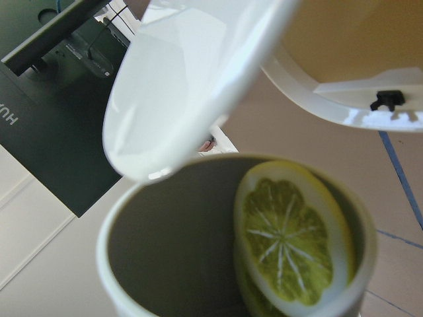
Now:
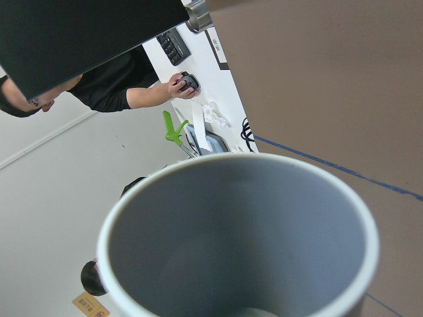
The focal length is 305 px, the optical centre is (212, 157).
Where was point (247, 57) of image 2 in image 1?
[241, 137]
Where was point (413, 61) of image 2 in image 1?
[358, 153]
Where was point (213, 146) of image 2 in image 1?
hidden
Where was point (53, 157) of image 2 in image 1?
[105, 207]
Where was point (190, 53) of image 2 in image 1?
hidden
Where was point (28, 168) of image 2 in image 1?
[86, 221]
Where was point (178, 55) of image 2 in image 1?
hidden
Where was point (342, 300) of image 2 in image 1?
on the gripper
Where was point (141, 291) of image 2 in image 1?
on the gripper
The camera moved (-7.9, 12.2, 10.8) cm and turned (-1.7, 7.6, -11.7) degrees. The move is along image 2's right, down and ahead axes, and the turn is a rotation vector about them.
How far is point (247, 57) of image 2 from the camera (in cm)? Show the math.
Match in image 1: (241, 137)
Lens distortion: small
Without the rotation = (241, 137) rotated by (1.7, -7.6, 11.7) degrees = (205, 130)
Parallax in y = 130 - 57 = 73 px
Pixels from centre = 130 - 157 = -27 px
Depth = (focal length · move down - pixels from centre · move ahead) / parallax = (305 · 12.2 - (-27) · 10.8) / 73 = (3721 - (-291.6)) / 73 = 4012.6 / 73 = 55.0 cm
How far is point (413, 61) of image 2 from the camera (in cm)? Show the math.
Match in image 1: (358, 153)
Lens distortion: small
Without the rotation = (358, 153) rotated by (1.7, -7.6, 11.7) degrees = (310, 169)
Parallax in y = 169 - 61 = 108 px
Pixels from centre = 169 - 157 = 12 px
Depth = (focal length · move down - pixels from centre · move ahead) / parallax = (305 · 12.2 - 12 · 10.8) / 108 = (3721 - 129.6) / 108 = 3591.4 / 108 = 33.3 cm
